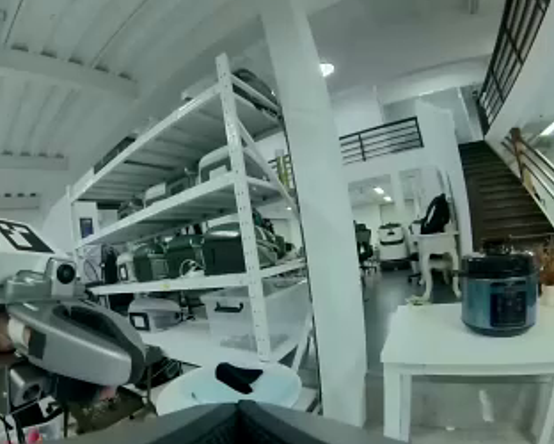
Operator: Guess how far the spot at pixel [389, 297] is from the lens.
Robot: Approximately 359.4 centimetres
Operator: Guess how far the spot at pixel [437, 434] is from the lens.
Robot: Approximately 109.6 centimetres
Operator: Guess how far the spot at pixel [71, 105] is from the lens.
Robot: Approximately 234.1 centimetres
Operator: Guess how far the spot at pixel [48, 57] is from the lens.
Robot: Approximately 160.5 centimetres
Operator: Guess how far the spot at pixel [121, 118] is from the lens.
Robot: Approximately 258.5 centimetres
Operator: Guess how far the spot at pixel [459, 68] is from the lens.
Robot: Approximately 631.7 centimetres
